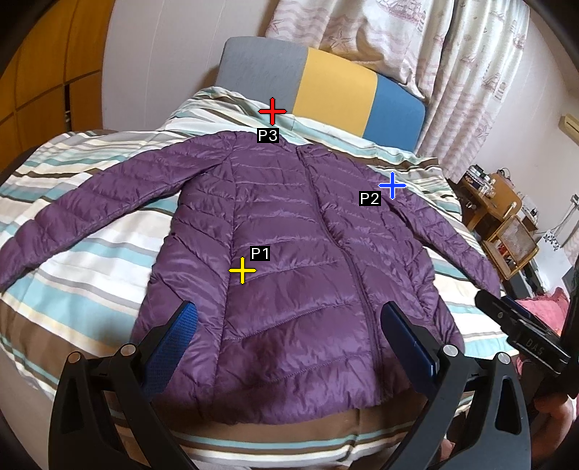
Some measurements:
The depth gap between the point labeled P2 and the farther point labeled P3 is 31.5 cm.
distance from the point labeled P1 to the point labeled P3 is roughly 85.7 cm
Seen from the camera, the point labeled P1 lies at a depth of 23.4 cm.
